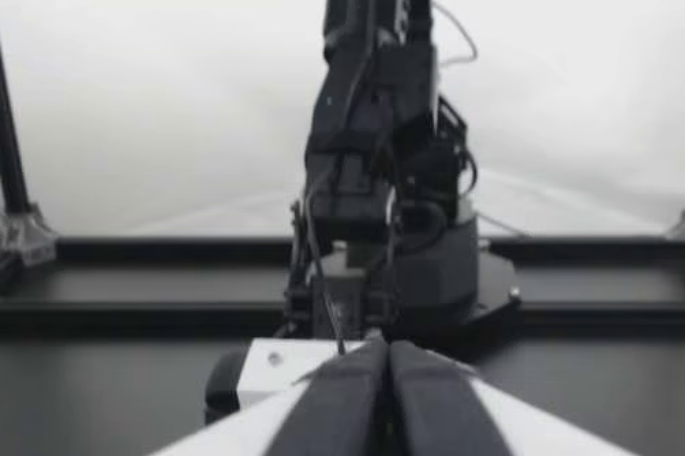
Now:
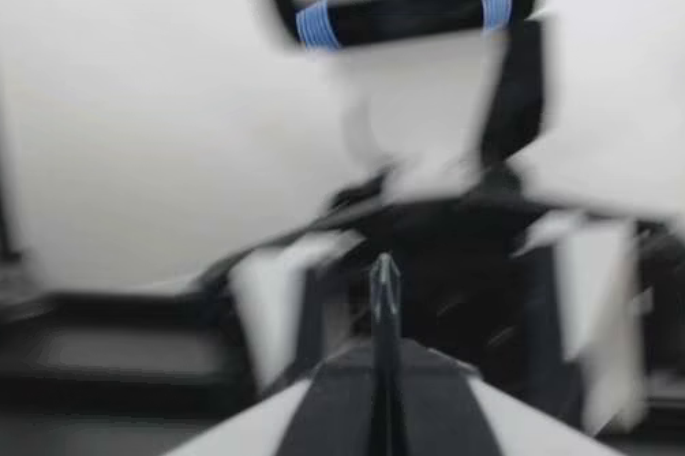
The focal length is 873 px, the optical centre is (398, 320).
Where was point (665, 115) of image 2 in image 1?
[583, 61]
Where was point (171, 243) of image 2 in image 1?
[159, 192]
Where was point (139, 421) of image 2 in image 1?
[148, 341]
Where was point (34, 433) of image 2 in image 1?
[62, 354]
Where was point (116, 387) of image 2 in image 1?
[126, 315]
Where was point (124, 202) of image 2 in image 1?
[116, 158]
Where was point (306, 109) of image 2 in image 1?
[271, 69]
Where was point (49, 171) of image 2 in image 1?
[48, 133]
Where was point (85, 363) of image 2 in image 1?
[95, 298]
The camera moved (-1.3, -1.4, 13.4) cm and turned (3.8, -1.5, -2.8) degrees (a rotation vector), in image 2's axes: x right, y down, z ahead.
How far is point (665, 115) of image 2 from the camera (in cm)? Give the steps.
In image 1: (583, 61)
Lens distortion: small
With the camera's turn undone = (583, 61) rotated by (-3.8, 1.5, 2.8) degrees = (615, 131)
Shift in x = 615 - 665 = -50 px
Pixels from centre = 615 - 398 = 217 px
Depth = (focal length × move right - pixels from centre × move ahead) / shift = (873 × (-1.3) - 217 × 13.4) / (-50) = (-1134.9 - 2907.8) / (-50) = -4042.7 / (-50) = 80.9 cm
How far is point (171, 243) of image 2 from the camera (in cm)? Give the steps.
In image 1: (159, 192)
Lens distortion: small
With the camera's turn undone = (159, 192) rotated by (-3.8, 1.5, 2.8) degrees = (190, 241)
Shift in x = 190 - 171 = 19 px
Pixels from centre = 190 - 398 = -208 px
Depth = (focal length × move right - pixels from centre × move ahead) / shift = (873 × (-1.3) - (-208) × 13.4) / 19 = (-1134.9 - (-2787.2)) / 19 = 1652.3 / 19 = 87.0 cm
